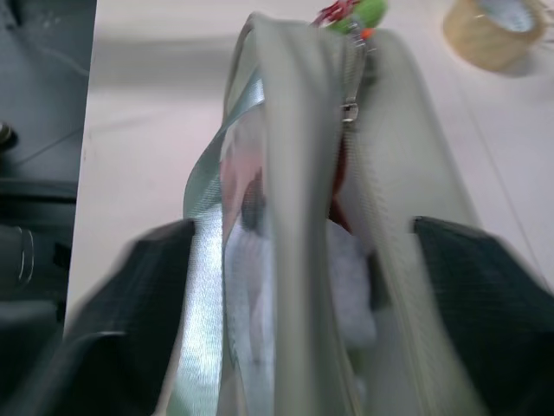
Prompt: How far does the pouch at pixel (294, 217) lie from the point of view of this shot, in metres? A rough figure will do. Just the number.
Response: 0.09

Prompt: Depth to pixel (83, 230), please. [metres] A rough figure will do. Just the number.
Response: 0.24

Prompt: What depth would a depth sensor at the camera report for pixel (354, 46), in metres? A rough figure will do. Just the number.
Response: 0.13

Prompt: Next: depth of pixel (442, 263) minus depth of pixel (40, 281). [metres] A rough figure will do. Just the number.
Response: -0.35

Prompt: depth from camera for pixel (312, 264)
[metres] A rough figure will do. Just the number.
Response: 0.09

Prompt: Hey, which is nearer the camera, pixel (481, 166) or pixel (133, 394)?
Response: pixel (133, 394)

